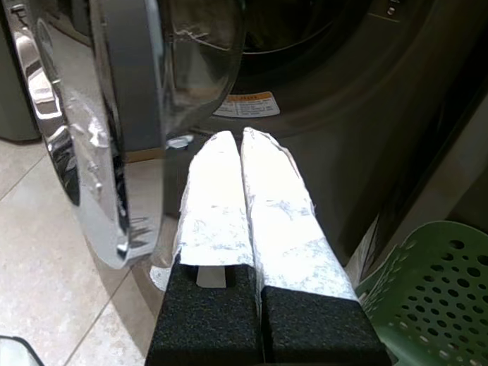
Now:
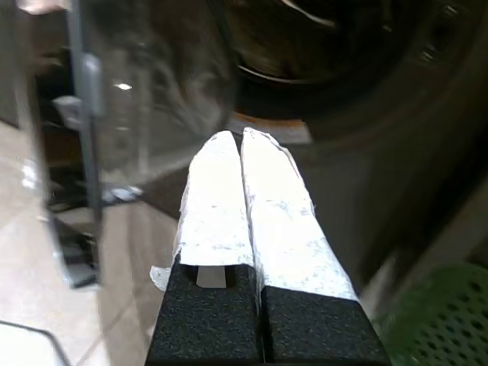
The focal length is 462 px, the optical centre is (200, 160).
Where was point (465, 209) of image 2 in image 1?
[442, 167]
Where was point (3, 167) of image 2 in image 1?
out of view
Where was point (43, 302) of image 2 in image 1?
[18, 309]
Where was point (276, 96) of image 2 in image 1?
[240, 69]
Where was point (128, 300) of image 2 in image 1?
[106, 297]
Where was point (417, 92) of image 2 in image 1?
[384, 49]
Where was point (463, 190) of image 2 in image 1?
[438, 148]
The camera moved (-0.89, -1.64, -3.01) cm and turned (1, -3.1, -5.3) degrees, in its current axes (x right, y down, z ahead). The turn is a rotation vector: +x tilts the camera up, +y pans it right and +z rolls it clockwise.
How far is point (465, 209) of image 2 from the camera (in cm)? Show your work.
Match in image 1: (442, 167)
Lens distortion: small
Corrected for the turn = (442, 167) rotated by (-1, 3.1, 5.3) degrees = (473, 200)
Parallax in y = 200 - 209 = -9 px, too small to triangulate
Estimated depth ≈ 61.8 cm
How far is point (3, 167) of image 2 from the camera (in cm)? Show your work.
Match in image 1: out of view, so can't triangulate
Estimated depth ≈ 108.4 cm
